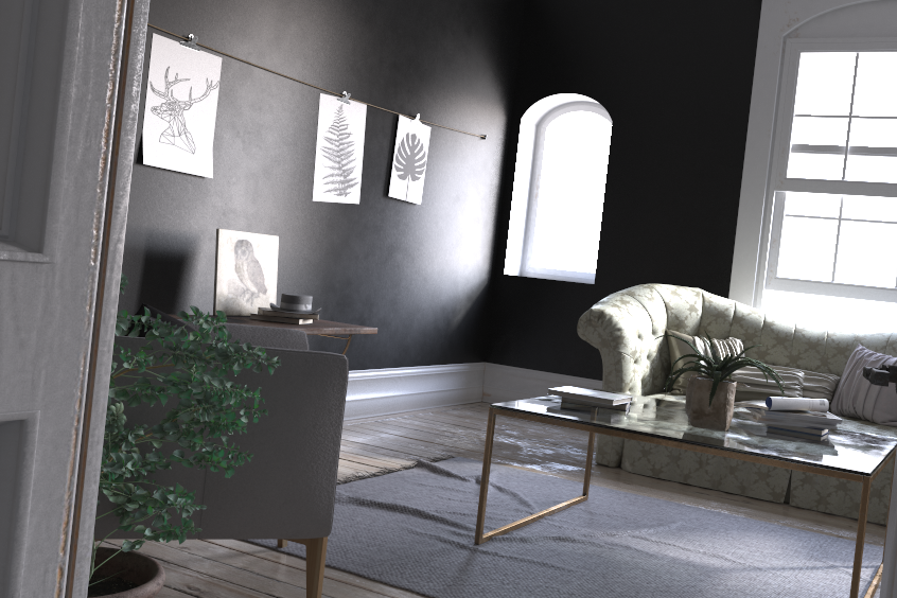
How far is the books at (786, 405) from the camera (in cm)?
401.3
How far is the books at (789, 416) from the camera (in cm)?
399.1
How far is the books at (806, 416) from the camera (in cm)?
398.6
